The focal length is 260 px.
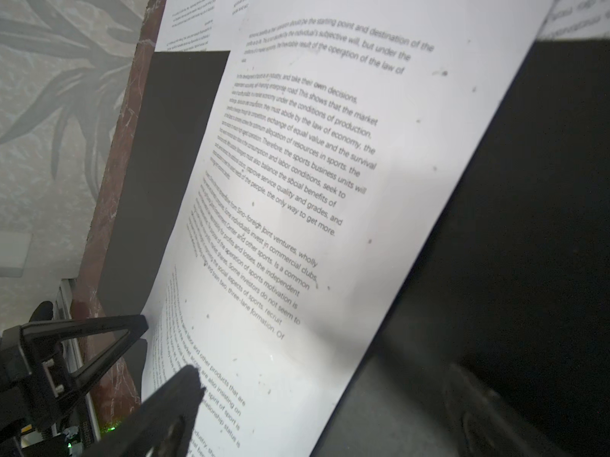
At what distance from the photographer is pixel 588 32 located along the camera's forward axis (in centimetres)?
7.9

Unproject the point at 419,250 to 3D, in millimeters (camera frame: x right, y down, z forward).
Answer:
(47, 9, 103)

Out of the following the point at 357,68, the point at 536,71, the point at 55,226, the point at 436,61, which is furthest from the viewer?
the point at 55,226

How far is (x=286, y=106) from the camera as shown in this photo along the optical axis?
0.513ft

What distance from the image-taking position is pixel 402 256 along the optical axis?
107mm

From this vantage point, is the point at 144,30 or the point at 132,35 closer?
the point at 144,30

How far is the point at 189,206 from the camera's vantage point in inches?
8.98

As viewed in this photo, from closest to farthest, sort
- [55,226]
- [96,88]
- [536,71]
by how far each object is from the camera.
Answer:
[536,71] < [96,88] < [55,226]

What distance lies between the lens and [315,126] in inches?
5.53

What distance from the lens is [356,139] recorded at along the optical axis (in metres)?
0.12

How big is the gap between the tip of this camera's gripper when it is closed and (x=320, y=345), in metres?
0.04

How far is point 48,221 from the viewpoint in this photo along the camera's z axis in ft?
1.57

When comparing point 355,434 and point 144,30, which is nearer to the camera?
point 355,434

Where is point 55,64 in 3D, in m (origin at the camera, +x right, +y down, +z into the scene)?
(-0.372, -0.231, 0.413)

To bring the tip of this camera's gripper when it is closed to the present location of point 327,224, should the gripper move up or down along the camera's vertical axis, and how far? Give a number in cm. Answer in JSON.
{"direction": "up", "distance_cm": 5.3}

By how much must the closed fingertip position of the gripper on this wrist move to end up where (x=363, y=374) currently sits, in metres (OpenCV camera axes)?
(0.022, 0.010, 0.020)

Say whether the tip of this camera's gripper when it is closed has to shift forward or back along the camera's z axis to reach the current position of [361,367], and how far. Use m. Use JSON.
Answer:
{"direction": "forward", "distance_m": 0.021}

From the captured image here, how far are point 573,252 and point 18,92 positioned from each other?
0.62m

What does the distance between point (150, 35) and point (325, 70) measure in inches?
13.67

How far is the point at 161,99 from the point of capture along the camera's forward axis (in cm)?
29.9

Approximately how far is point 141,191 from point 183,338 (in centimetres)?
18.4

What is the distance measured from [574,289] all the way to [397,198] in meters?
0.06

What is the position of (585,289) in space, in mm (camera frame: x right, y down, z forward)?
(84, 17, 72)

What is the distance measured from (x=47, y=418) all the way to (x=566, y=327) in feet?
1.01

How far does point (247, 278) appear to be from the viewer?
0.16 metres

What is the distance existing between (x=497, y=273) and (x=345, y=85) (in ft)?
0.35

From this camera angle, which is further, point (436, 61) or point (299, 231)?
point (299, 231)
